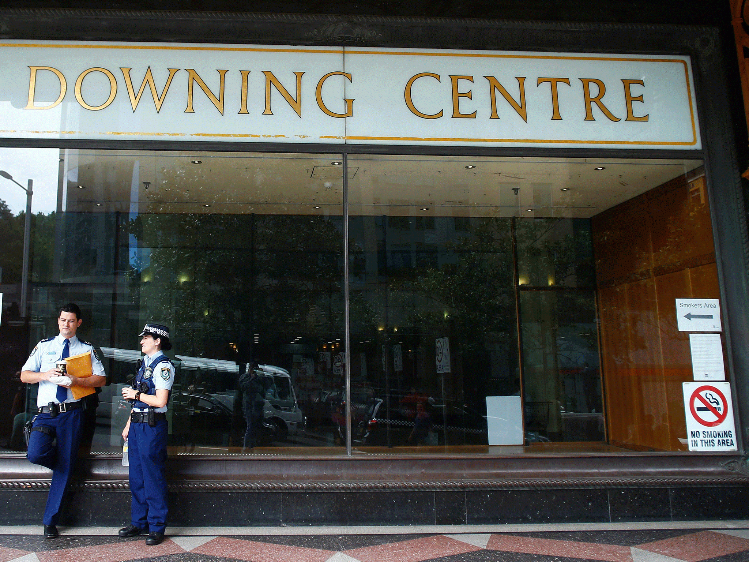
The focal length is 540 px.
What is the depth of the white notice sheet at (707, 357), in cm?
438.3
